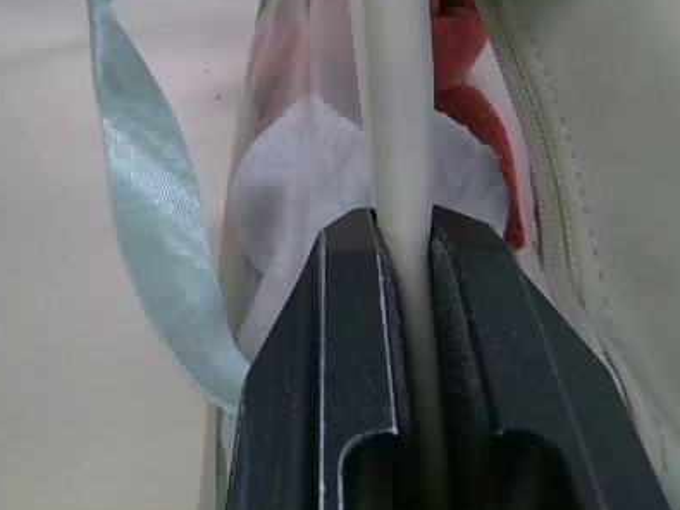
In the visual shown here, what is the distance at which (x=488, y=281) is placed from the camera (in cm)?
7.0

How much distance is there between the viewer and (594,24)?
0.351 feet

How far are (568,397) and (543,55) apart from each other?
68 mm

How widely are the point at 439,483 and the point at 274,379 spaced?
0.064 ft

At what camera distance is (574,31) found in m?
0.11

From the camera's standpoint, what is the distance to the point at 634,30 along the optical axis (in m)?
0.10

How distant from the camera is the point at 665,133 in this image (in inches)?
3.95

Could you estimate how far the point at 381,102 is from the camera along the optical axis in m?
0.09

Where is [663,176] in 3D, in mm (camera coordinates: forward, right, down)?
(99, 47, -11)

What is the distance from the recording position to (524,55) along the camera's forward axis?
0.364 feet

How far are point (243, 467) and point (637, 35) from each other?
0.292 feet

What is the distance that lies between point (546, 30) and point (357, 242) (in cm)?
5.9

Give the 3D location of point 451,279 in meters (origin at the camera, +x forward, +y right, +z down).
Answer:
(0.072, 0.012, 0.002)

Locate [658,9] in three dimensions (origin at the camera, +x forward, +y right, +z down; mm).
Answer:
(105, 50, -39)

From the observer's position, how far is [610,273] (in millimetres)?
106

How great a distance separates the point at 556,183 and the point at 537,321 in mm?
48

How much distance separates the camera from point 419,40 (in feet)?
0.29
